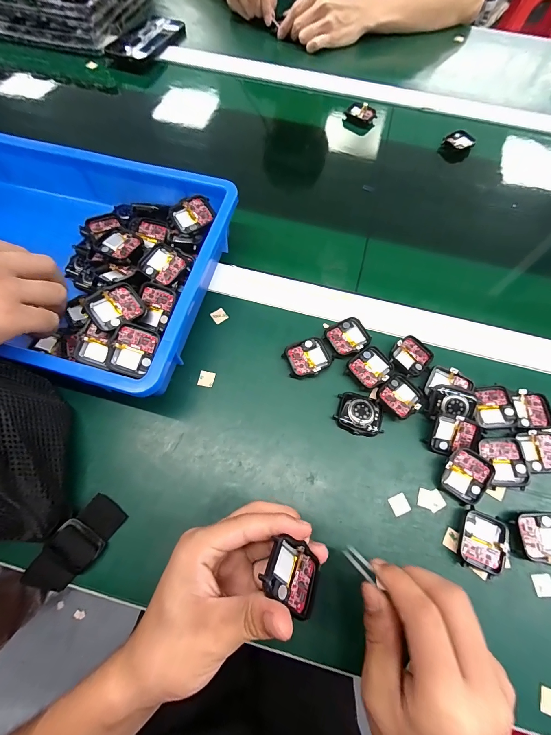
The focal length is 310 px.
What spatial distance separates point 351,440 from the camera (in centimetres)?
29.8

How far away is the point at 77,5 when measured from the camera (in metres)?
0.502

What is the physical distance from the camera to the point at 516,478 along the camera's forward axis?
28.0cm

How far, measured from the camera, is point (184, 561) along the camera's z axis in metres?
0.204

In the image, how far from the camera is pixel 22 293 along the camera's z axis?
230 mm

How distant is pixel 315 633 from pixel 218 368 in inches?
9.58

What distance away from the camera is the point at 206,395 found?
0.315 metres

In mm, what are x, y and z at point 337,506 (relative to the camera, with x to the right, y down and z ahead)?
(56, 125, 278)

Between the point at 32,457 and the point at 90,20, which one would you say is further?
the point at 90,20

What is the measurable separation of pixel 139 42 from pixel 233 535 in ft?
2.992

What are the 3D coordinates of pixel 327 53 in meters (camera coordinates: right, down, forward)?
(0.098, -0.595, 0.588)

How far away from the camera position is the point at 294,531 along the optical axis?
0.668ft

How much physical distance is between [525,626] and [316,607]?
16.8 cm

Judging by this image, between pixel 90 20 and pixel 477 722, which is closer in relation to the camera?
pixel 477 722

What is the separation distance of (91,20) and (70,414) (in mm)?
678

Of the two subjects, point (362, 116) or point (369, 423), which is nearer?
point (369, 423)

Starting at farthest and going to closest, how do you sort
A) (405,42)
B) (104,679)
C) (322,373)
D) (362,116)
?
(405,42) → (362,116) → (322,373) → (104,679)

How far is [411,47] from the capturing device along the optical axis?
0.615 m

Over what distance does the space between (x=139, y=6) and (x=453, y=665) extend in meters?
1.043

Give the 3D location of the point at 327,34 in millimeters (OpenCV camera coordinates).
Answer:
(92, -593, 552)

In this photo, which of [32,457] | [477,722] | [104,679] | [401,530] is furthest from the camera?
[401,530]

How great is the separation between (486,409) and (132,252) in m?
0.388

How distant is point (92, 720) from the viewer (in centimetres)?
18.6
